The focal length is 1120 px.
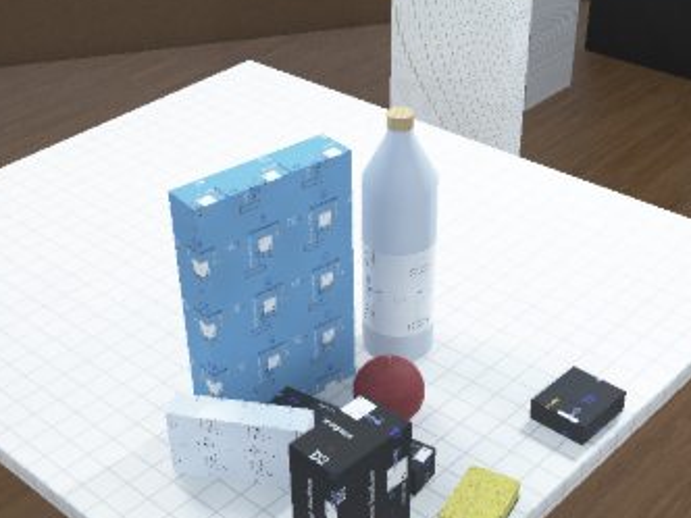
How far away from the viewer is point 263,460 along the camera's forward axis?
46.15 inches

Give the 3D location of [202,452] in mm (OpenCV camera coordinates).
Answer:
(-152, 206, 1185)

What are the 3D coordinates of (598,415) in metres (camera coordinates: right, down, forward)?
(0.278, 0.172, 1.238)

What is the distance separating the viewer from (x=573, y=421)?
1230mm

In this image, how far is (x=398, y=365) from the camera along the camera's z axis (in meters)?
1.245

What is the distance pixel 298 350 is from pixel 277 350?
0.102 ft

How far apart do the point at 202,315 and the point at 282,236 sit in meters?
0.117

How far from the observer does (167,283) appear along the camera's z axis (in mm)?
1524

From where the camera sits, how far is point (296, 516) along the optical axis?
41.23 inches

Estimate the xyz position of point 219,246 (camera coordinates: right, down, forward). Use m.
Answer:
(-0.127, -0.012, 1.129)

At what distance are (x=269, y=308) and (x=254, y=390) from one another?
0.103m

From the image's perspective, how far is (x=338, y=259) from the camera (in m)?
1.245

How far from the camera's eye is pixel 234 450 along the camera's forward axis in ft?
3.849

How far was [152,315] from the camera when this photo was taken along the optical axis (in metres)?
1.463

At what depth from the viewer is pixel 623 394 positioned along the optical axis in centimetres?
126.8
